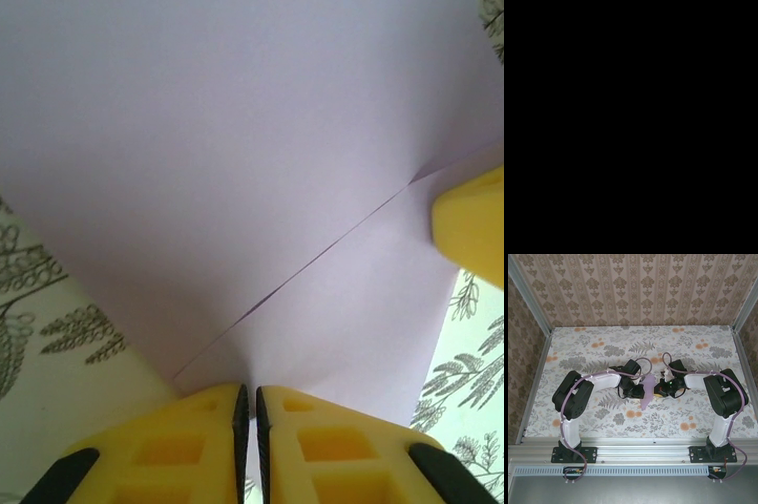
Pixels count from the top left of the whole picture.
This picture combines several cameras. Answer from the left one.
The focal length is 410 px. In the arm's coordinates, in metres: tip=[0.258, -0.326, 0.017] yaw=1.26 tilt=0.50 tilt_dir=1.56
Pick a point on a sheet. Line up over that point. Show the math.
Sheet: at (223, 157)
Spot straight below the gripper: (249, 397)
Offset right in the image ≈ -0.005 m
Offset up in the image ≈ 0.055 m
Image right, in the arm's axes = (cos(yaw), sin(yaw)) = (cos(1.26), sin(1.26)) = (0.306, 0.952)
Image up, in the arm's axes = (-sin(yaw), cos(yaw)) = (-0.952, 0.306)
Move = offset right × image right + offset up × image up = -0.005 × (0.306, 0.952) + 0.055 × (-0.952, 0.306) = (-0.054, 0.012) m
New position = tip + move = (0.258, -0.326) + (-0.054, 0.012) = (0.204, -0.314) m
Length of the move = √((-0.054)² + 0.012²) = 0.055 m
Lined up before moving (within 0.02 m)? 0.055 ≥ 0.02, so no
